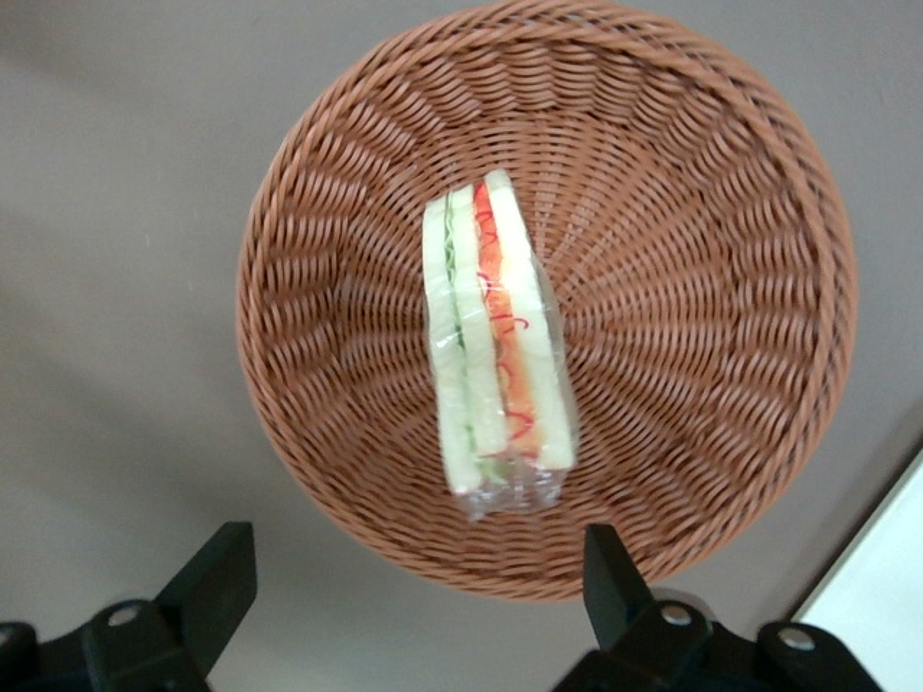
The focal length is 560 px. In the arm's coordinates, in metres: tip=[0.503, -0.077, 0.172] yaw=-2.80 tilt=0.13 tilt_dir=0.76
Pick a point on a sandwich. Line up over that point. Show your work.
Sandwich: pixel (495, 346)
Going straight down, the gripper lands at: (447, 464)
Gap right in the image ≈ 0.017 m
Gap up in the image ≈ 0.041 m
Image right, in the arm's axes = (cos(yaw), sin(yaw)) = (cos(-2.80), sin(-2.80)) = (-0.942, -0.335)
Image up, in the arm's axes = (-sin(yaw), cos(yaw)) = (0.335, -0.942)
Move = gap right × image right + gap up × image up = 0.017 × (-0.942, -0.335) + 0.041 × (0.335, -0.942) = (-0.002, -0.044) m
Target = tip + move = (0.503, -0.077) + (-0.002, -0.044) = (0.501, -0.121) m
Distance to move = √((-0.002)² + (-0.044)²) = 0.044 m
Lined up before the move (within 0.02 m)? 0.044 ≥ 0.02, so no
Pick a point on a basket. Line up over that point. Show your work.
Basket: pixel (692, 188)
Going straight down, the gripper lands at: (447, 464)
Gap right in the image ≈ 0.113 m
Gap up in the image ≈ 0.105 m
Image right, in the arm's axes = (cos(yaw), sin(yaw)) = (cos(-2.80), sin(-2.80)) = (-0.942, -0.335)
Image up, in the arm's axes = (-sin(yaw), cos(yaw)) = (0.335, -0.942)
Move = gap right × image right + gap up × image up = 0.113 × (-0.942, -0.335) + 0.105 × (0.335, -0.942) = (-0.071, -0.137) m
Target = tip + move = (0.503, -0.077) + (-0.071, -0.137) = (0.432, -0.214) m
Distance to move = √((-0.071)² + (-0.137)²) = 0.154 m
Lined up before the move (within 0.02 m)? 0.154 ≥ 0.02, so no
